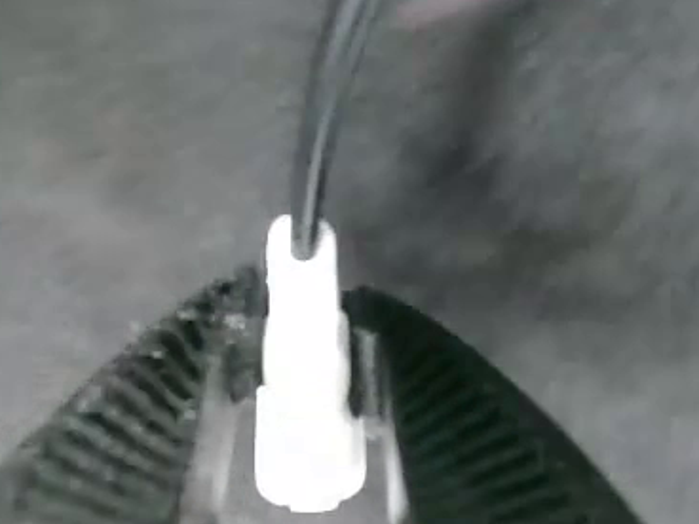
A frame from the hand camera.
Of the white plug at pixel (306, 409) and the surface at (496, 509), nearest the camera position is the surface at (496, 509).
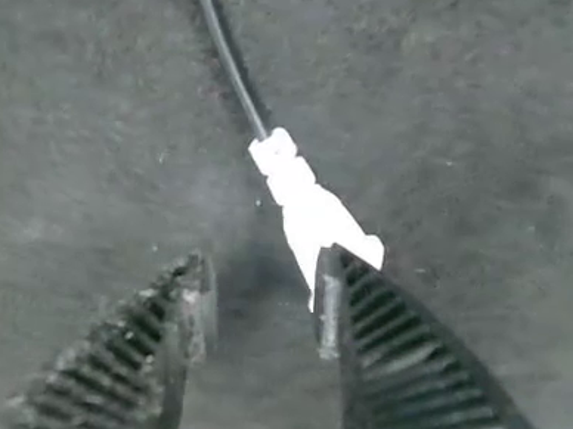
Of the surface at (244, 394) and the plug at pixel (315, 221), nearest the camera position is the plug at pixel (315, 221).
